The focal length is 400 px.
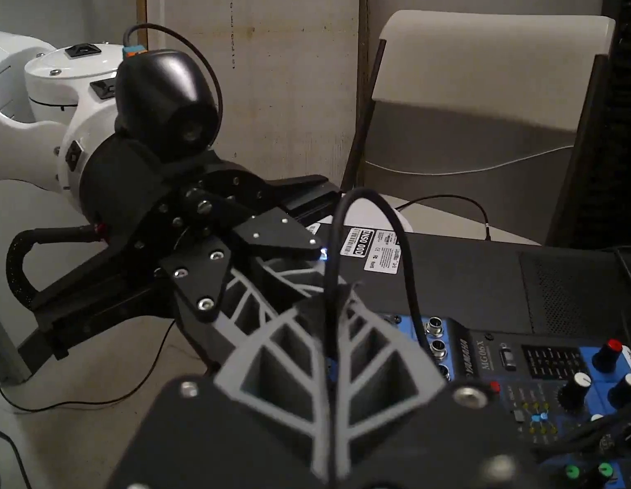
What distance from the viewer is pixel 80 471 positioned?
2.833 ft

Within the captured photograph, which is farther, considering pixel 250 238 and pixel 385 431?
pixel 250 238

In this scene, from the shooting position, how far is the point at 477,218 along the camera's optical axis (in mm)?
1160

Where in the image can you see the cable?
(368, 194)

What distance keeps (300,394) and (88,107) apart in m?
0.197

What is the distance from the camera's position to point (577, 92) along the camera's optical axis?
2.054 feet

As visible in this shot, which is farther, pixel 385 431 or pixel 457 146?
pixel 457 146

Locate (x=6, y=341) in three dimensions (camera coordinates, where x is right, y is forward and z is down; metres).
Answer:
(-0.839, 1.015, 0.276)

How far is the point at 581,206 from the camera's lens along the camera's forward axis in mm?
983

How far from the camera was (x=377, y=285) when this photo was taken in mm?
353

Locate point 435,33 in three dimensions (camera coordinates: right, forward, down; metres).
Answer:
(0.257, 0.794, -0.451)

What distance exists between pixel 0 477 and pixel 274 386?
1.161m

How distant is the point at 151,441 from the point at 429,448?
46 millimetres

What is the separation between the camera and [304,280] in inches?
6.98

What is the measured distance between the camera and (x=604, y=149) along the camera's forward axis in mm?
894

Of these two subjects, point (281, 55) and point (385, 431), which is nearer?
point (385, 431)

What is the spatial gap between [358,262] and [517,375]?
18.5cm

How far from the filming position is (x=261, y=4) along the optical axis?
93.5 cm
